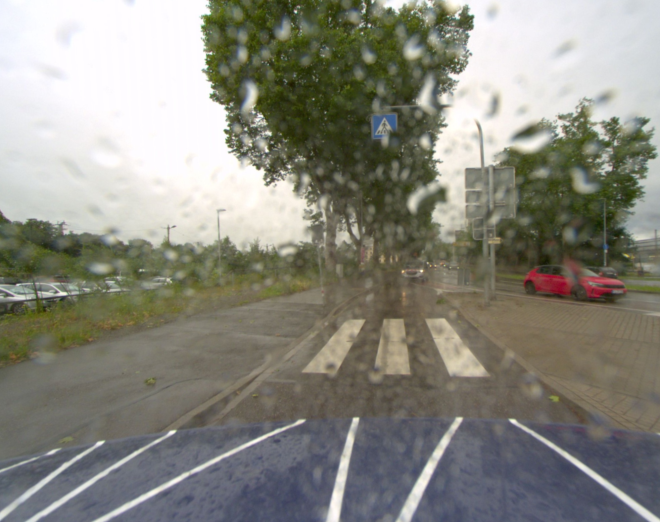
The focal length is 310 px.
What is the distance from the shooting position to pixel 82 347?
19.7 ft

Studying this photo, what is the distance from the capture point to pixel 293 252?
3011cm

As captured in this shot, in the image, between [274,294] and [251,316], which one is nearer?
[251,316]

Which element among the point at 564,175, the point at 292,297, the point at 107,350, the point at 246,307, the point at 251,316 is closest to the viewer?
the point at 107,350

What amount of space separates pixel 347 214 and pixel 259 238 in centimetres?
1033

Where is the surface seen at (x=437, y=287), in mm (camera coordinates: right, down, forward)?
(6397, 1527, 17463)

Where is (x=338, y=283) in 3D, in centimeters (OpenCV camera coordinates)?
(73, 161, 2214)

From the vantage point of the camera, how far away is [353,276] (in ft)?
85.8

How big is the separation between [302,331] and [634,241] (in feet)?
162

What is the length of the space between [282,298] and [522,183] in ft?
111

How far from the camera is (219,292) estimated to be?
50.5ft

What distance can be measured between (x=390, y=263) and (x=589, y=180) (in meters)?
30.9

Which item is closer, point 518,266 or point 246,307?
point 246,307

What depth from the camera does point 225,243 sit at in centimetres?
2985

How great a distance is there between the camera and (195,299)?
42.2 ft

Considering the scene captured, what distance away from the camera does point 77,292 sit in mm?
18087

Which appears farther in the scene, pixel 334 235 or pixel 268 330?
pixel 334 235

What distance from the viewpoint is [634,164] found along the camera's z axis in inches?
1225

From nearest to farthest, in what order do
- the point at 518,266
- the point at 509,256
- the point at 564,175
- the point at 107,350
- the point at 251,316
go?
the point at 107,350 < the point at 251,316 < the point at 564,175 < the point at 518,266 < the point at 509,256

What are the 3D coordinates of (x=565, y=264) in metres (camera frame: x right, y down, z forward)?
(32.30, 0.48, 39.11)

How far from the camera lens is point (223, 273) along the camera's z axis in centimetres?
2309

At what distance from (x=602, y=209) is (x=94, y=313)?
148 ft

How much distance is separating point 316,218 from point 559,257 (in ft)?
121
